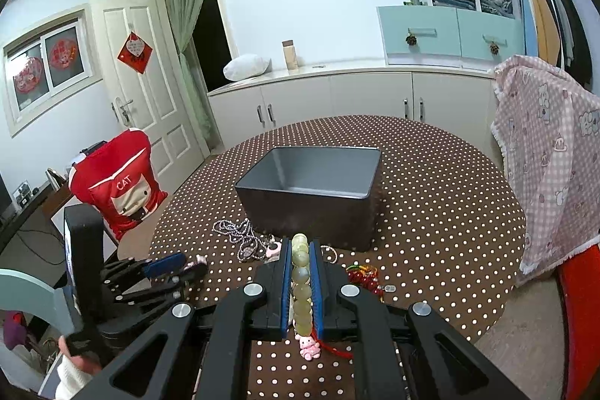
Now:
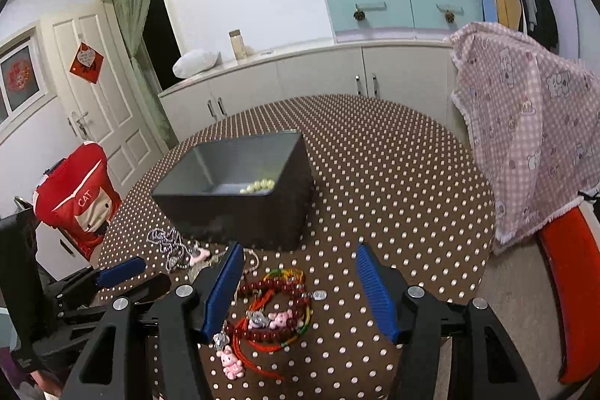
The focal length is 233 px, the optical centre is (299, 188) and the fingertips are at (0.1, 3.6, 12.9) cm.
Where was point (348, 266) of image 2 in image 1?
[412, 267]
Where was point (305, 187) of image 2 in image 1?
[377, 198]
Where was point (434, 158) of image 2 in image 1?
[480, 185]
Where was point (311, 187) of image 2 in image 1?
[380, 199]
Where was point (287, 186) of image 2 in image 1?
[373, 195]
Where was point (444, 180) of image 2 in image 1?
[488, 205]
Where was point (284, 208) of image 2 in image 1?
[369, 213]
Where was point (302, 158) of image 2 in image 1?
[379, 172]
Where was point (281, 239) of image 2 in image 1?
[359, 240]
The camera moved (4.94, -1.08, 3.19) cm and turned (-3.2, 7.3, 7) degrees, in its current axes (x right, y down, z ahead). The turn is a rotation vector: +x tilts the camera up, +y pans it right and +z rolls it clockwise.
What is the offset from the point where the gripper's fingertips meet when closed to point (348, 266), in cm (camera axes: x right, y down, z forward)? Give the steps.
Match in image 1: (412, 267)
Lens distortion: too large to triangulate
Depth by eye ≈ 17.2 cm
Right of the camera ≈ 3.8 cm
Down from the camera ≈ 6.1 cm
From the fingertips = (right, down, depth) - fingertips = (3.8, 6.1, 17.2) - (0.1, 3.6, 12.9) = (3.7, 2.5, 4.3) cm
Would the fingertips close on that exact spot? no
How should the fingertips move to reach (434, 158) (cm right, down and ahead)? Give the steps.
Match in image 1: (480, 185)
Lens distortion: too large to triangulate
Depth by eye ≈ 24.0 cm
Right of the camera ≈ 16.0 cm
Down from the camera ≈ -3.6 cm
From the fingertips = (right, down, depth) - fingertips = (16.0, -3.6, 24.0) - (0.1, 3.6, 12.9) = (15.9, -7.2, 11.1) cm
Would the fingertips close on that exact spot? no
